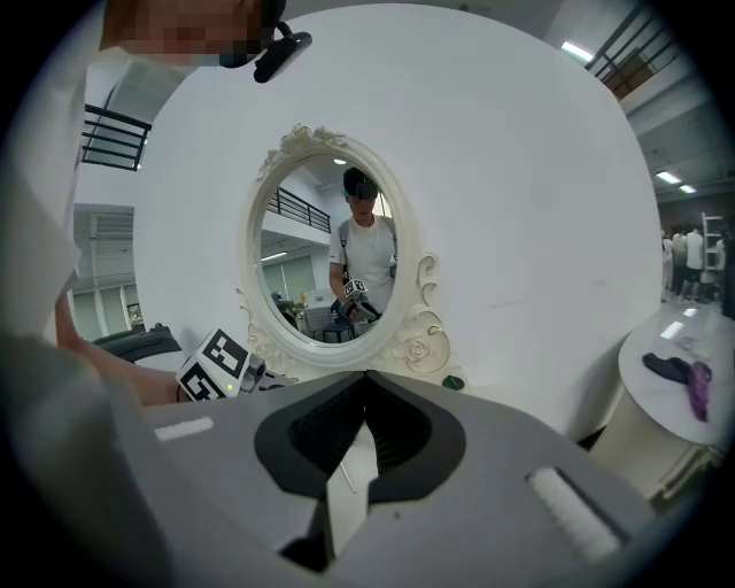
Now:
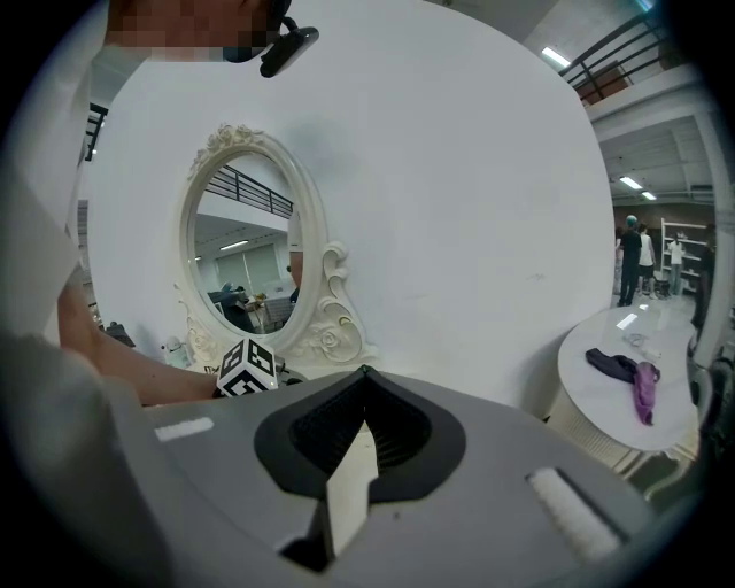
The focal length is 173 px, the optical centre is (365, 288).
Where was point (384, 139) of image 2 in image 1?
[465, 148]
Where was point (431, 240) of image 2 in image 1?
[514, 247]
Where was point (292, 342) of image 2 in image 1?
[374, 353]
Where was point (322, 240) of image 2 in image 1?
[415, 246]
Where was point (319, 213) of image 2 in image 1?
[413, 217]
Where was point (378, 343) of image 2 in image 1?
[459, 354]
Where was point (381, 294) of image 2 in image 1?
[469, 302]
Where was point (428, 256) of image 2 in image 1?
[513, 263]
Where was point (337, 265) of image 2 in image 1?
[427, 272]
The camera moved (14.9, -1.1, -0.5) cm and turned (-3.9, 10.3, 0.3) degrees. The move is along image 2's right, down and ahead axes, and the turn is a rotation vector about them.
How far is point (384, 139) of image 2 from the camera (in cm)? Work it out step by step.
Same point in image 1: (465, 148)
Lens distortion: too large to triangulate
Depth ~ 36.4 cm
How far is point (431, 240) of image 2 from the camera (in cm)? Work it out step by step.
Same point in image 1: (514, 247)
Lens distortion: too large to triangulate
Depth ~ 42.7 cm
